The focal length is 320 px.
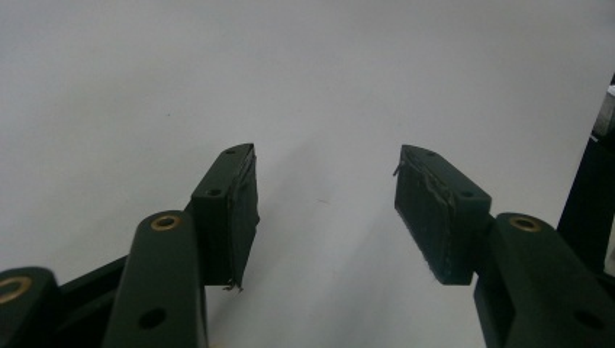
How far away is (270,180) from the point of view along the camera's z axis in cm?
14.6

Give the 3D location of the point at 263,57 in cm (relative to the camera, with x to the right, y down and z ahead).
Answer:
(-2.4, -6.4, 17.2)

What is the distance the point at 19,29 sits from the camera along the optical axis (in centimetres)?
14.5

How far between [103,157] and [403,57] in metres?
0.17

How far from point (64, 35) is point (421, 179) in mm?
174

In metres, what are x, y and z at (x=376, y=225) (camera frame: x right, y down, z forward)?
(0.033, 0.024, 0.150)

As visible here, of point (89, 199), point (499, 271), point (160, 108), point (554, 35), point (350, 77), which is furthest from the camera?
point (554, 35)

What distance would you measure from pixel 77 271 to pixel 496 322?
0.439 ft

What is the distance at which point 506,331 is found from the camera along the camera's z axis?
0.204 feet

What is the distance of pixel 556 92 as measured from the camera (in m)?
0.22

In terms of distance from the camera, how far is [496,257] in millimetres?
69

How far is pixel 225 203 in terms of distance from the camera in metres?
0.07

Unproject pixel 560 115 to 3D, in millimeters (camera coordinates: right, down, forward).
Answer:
(173, -40, 214)

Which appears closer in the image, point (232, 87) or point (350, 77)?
point (232, 87)

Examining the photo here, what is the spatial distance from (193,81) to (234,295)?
10.3 centimetres

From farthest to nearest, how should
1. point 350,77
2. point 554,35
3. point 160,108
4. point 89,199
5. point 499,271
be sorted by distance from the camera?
point 554,35 > point 350,77 > point 160,108 > point 89,199 > point 499,271

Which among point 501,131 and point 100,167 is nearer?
point 100,167

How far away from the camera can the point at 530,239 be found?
0.221 feet

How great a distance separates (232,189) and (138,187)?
73 mm

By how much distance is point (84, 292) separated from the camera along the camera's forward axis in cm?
6.6

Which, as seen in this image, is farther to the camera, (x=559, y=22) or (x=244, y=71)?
(x=559, y=22)

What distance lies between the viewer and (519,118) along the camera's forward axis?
0.665ft

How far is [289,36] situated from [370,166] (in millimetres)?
89
